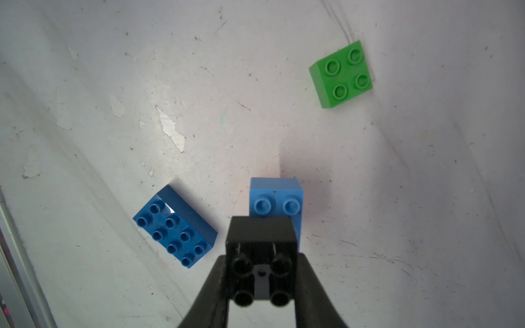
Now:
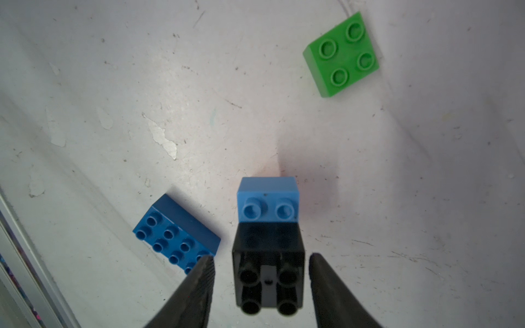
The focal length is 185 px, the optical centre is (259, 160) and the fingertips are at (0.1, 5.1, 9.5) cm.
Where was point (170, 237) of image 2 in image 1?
[171, 226]
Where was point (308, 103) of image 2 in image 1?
[310, 112]
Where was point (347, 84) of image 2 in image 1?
[346, 98]
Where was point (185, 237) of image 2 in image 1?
[186, 227]
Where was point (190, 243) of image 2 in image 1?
[190, 234]
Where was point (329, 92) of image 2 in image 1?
[330, 103]
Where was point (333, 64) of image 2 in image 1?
[335, 81]
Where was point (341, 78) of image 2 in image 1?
[341, 93]
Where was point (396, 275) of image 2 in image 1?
[376, 276]
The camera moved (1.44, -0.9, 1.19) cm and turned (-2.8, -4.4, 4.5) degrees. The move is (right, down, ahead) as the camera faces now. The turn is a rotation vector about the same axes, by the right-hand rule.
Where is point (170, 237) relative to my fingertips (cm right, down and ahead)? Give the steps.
In image 1: (171, 226)
Lens distortion: small
Corrected for the turn = (171, 226) rotated by (2.8, 4.4, -4.5) degrees = (194, 220)
Shift in x = 194 − 170 = 24 px
Pixels from centre = 194 − 259 = -65 px
Depth = (focal length × move right − pixels from centre × move ahead) / shift = (185 × 1.44 − (-65) × 1.19) / 24 = (266.4 − (-77.35)) / 24 = 343.75 / 24 = 14.3 cm
Right of the camera ≈ -6.9 cm
Down from the camera ≈ 5.6 cm
Offset = (right, down, depth) − fingertips = (-6.9, 5.6, 14.3) − (0.1, 5.1, 9.5) = (-7.0, 0.5, 4.8) cm
Between the fingers? no
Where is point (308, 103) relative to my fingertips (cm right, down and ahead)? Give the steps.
In image 1: (310, 112)
Lens distortion: small
Corrected for the turn = (310, 112) rotated by (2.8, 4.4, -4.5) degrees = (322, 96)
Shift in x = 322 − 308 = 14 px
Pixels from centre = 322 − 259 = 63 px
Depth = (focal length × move right − pixels from centre × move ahead) / shift = (185 × 1.44 − 63 × 1.19) / 14 = (266.4 − 74.97) / 14 = 191.43 / 14 = 13.7 cm
Right of the camera ≈ 3.6 cm
Down from the camera ≈ -3.9 cm
Offset = (right, down, depth) − fingertips = (3.6, -3.9, 13.7) − (0.1, 5.1, 9.5) = (3.5, -9.0, 4.2) cm
Between the fingers? no
